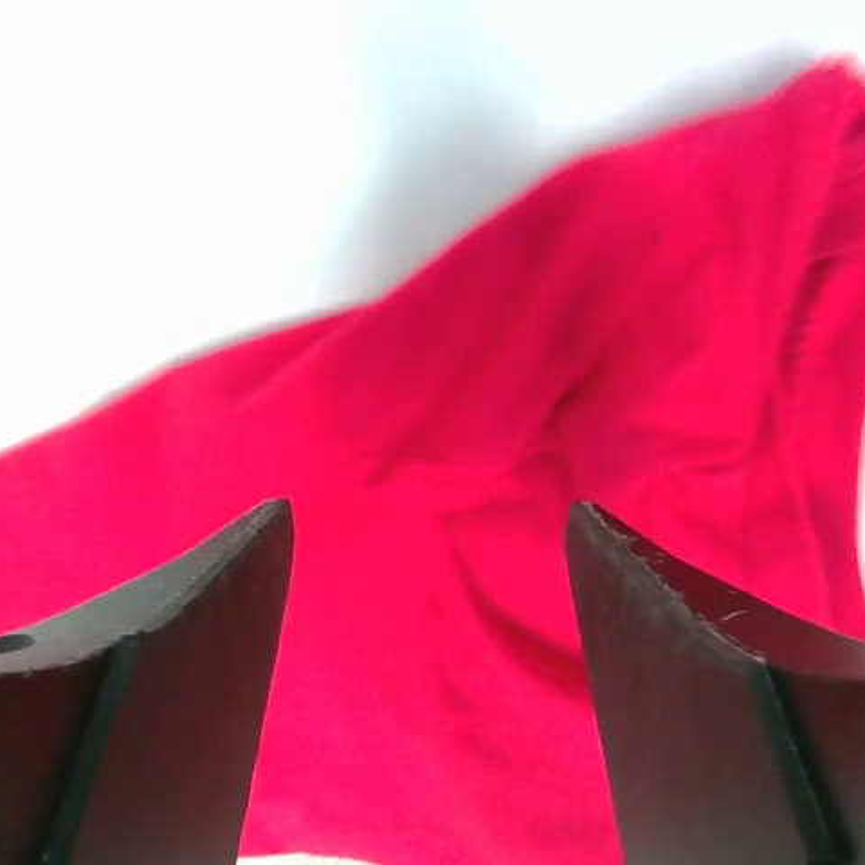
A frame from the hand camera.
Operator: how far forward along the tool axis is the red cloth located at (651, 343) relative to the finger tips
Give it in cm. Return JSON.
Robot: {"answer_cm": 4.3}
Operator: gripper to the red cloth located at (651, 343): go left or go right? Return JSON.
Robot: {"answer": "right"}
